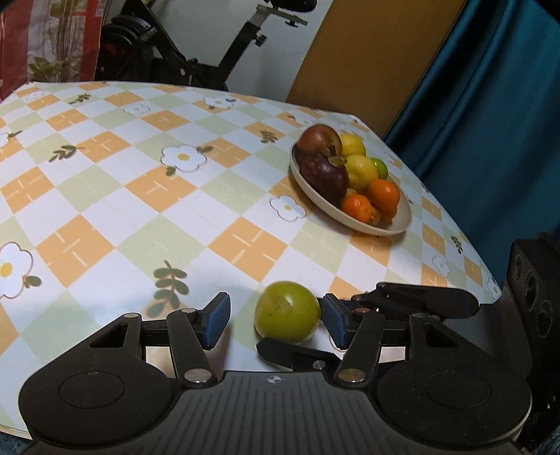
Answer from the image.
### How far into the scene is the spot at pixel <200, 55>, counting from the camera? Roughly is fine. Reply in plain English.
The picture puts the spot at pixel <200, 55> at a depth of 108cm.

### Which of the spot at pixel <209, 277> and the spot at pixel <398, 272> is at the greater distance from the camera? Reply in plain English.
Between the spot at pixel <209, 277> and the spot at pixel <398, 272>, the more distant from the lens is the spot at pixel <398, 272>.

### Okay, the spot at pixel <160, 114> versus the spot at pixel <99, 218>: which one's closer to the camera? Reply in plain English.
For the spot at pixel <160, 114> versus the spot at pixel <99, 218>, closer to the camera is the spot at pixel <99, 218>.

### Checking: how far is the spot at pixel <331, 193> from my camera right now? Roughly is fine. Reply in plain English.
Along the camera's viewing axis, the spot at pixel <331, 193> is 29cm out.

